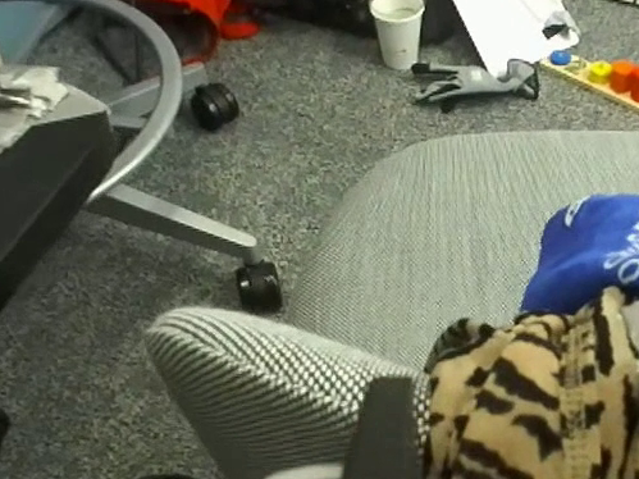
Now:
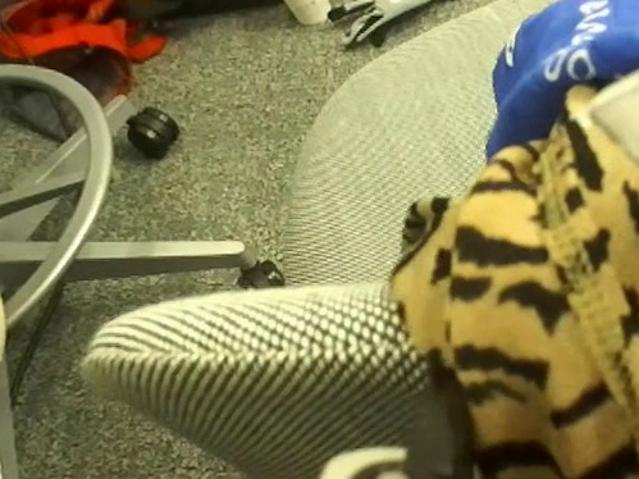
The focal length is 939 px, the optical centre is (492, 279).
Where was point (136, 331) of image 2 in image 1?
[215, 330]
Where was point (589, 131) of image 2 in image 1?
[613, 329]
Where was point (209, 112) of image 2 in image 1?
[271, 108]
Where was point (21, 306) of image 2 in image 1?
hidden
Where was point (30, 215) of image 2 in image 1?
hidden
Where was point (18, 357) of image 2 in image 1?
hidden
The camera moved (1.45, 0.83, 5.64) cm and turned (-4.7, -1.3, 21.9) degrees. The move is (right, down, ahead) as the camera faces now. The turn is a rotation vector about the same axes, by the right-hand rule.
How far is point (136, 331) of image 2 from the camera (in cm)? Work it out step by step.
Same point in image 1: (215, 330)
Lens distortion: small
Without the rotation = (215, 330) rotated by (4.7, 1.3, -21.9) degrees = (263, 349)
Shift in x = 263 − 136 = 127 px
Pixels from centre = 263 − 492 = -229 px
Depth = (focal length × move right − pixels from centre × move ahead) / shift = (939 × 1.45 − (-229) × 5.64) / 127 = (1361.55 − (-1291.56)) / 127 = 2653.11 / 127 = 20.9 cm
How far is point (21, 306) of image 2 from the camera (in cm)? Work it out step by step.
Same point in image 1: hidden, so can't triangulate
Estimated depth ≈ 103.0 cm
